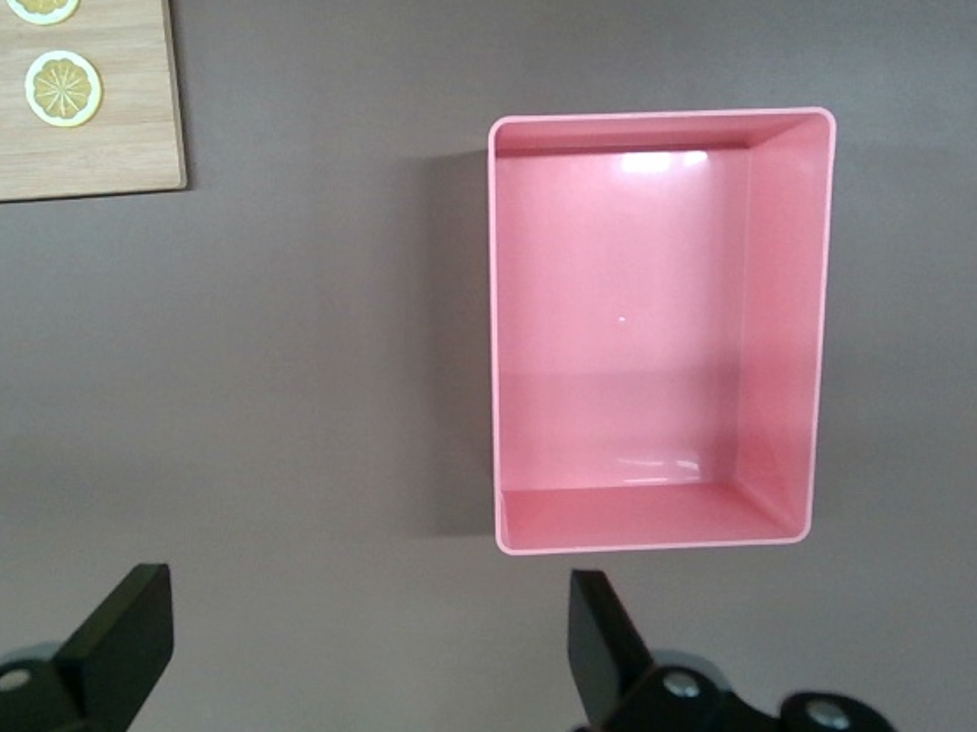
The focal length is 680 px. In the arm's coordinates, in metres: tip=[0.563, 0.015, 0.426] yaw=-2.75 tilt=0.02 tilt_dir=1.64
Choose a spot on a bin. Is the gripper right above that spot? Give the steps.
Bin: at (653, 519)
Spot straight below the gripper: (407, 338)
Error right in the picture ≈ 0.200 m
Error up in the picture ≈ -0.143 m
Picture right, in the arm's axes = (cos(yaw), sin(yaw)) = (cos(-2.75), sin(-2.75)) = (-0.924, -0.382)
Picture up, in the arm's axes = (-sin(yaw), cos(yaw)) = (0.382, -0.924)
Move = error right · picture right + error up · picture up = 0.200 · (-0.924, -0.382) + (-0.143) · (0.382, -0.924) = (-0.239, 0.056) m
New position = tip + move = (0.563, 0.015) + (-0.239, 0.056) = (0.324, 0.071) m
Length of the move = √((-0.239)² + 0.056²) = 0.245 m
Lined up (within 0.02 m)? 0.245 ≥ 0.02, so no
